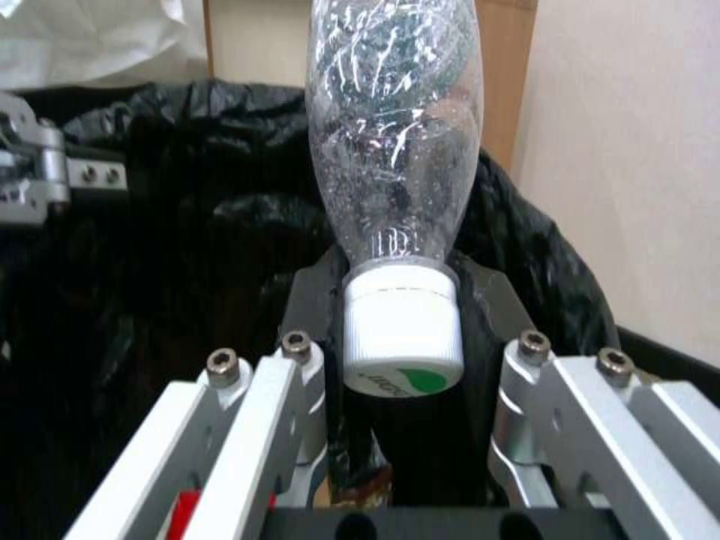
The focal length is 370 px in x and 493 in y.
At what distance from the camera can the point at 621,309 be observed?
2.162 ft

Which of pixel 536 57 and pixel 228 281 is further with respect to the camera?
pixel 536 57

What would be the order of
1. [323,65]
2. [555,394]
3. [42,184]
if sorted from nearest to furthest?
[555,394], [323,65], [42,184]

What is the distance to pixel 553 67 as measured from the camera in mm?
631

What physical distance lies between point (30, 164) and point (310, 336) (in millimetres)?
140

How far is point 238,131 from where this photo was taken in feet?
0.734

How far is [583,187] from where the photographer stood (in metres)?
0.647

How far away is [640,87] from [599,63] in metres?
0.065

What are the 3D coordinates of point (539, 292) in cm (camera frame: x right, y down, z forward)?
(8.4, 0.8, 17.2)

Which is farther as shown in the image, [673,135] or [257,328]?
[673,135]

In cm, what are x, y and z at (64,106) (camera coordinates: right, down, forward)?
(-39.5, -16.5, 48.1)

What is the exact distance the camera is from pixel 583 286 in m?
0.160

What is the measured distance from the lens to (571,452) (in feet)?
0.224

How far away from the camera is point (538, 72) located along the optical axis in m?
0.647

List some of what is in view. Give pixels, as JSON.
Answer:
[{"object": "bottle", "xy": [393, 136]}]

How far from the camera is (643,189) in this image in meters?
0.596

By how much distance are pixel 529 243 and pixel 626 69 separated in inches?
22.38

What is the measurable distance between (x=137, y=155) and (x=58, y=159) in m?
0.052
